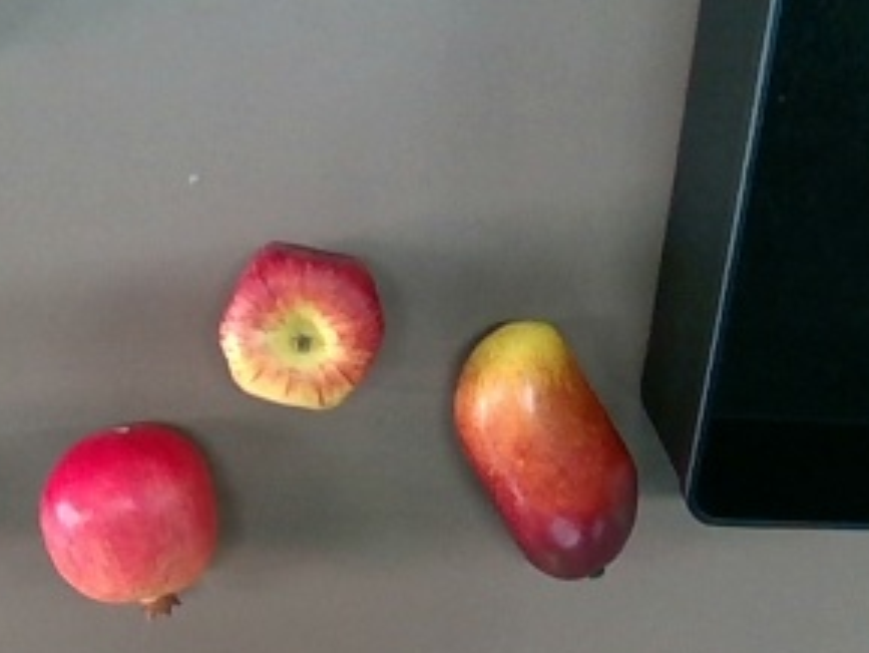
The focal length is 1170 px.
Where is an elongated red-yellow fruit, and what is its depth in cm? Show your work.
Location: (539, 437)
Edge pixels: (482, 340), (610, 561)
Apparent size = sqrt((610 - 482)**2 + (561 - 340)**2) = 255 px
Actual size ~ 11.1 cm
Distance = focal length * actual size / apparent size = 1170 * 11.1 / 255 = 50.9 cm
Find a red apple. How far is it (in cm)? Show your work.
Location: (305, 305)
Edge pixels: (225, 311), (379, 342)
Apparent size = sqrt((379 - 225)**2 + (342 - 311)**2) = 157 px
Actual size ~ 6.2 cm
Distance = focal length * actual size / apparent size = 1170 * 6.2 / 157 = 46.2 cm
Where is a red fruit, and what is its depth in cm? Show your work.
Location: (130, 492)
Edge pixels: (127, 425), (127, 600)
Apparent size = 600 - 425 = 175 px
Actual size ~ 7.5 cm
Distance = focal length * actual size / apparent size = 1170 * 7.5 / 175 = 50.1 cm
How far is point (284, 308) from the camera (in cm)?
45.8
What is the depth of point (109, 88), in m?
0.481
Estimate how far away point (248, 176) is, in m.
0.495
